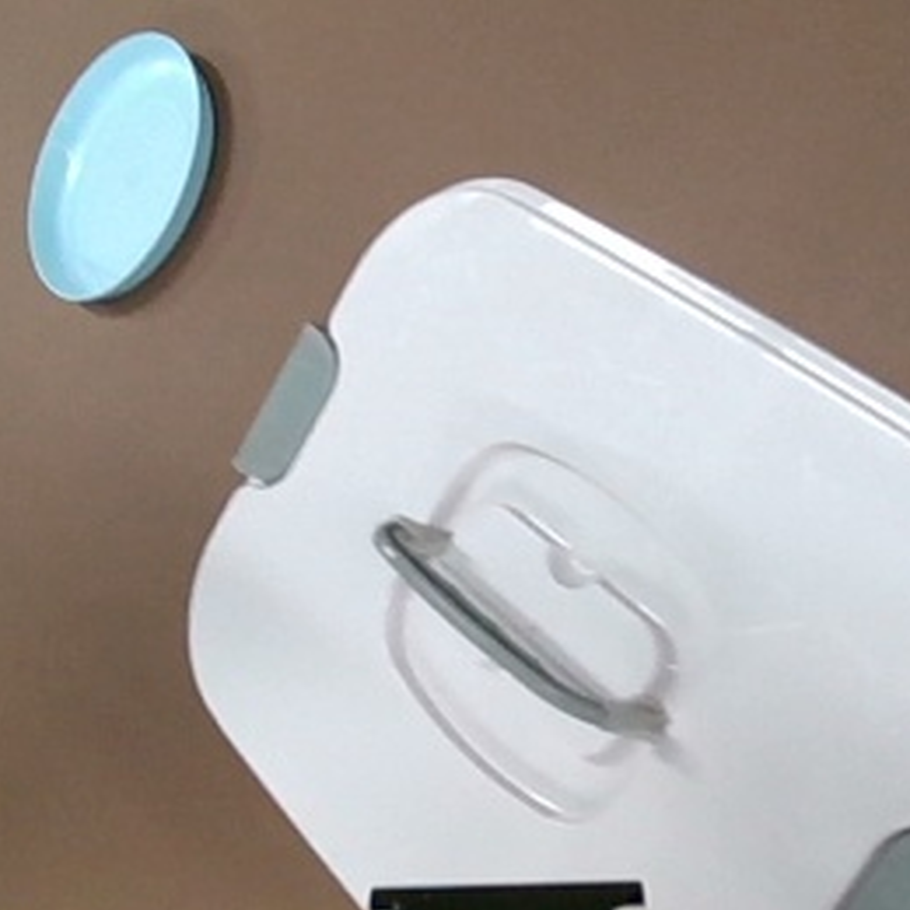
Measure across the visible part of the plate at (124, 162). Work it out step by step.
Physical size ≈ 18.4 cm
Opposite edges: (59, 295), (181, 50)
Size in pixels = √((181 - 59)² + (295 - 50)²) = 274 px
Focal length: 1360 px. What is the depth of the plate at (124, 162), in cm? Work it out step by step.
Distance from the camera = focal length × physical size / size in pixels = 1360 × 18.4 / 274 = 91.3 cm
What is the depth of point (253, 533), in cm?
52.9
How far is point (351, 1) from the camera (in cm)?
81.7
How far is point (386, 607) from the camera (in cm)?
48.6
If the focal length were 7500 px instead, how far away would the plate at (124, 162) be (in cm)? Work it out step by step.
Distance from the camera = focal length × physical size / size in pixels = 7500 × 18.4 / 274 = 503.6 cm
